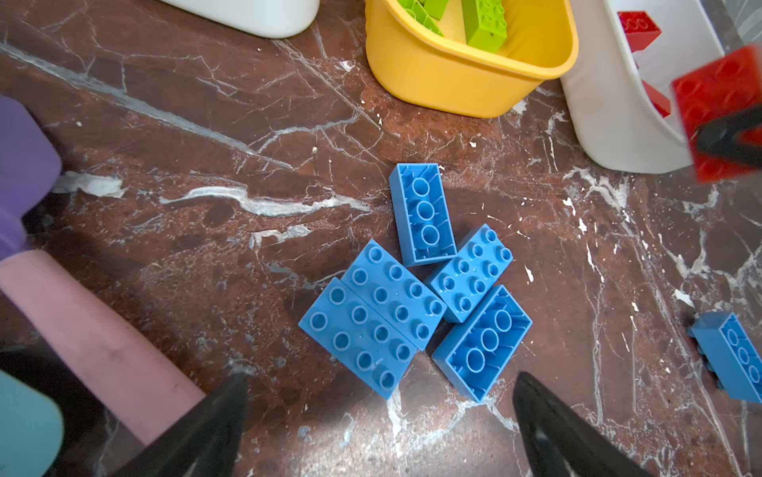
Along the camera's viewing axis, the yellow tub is 187 mm out.
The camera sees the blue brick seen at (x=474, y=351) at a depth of 168 mm.
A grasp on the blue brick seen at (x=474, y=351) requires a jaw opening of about 37 mm.
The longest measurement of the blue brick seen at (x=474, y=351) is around 68 mm.
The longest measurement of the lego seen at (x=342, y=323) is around 63 mm.
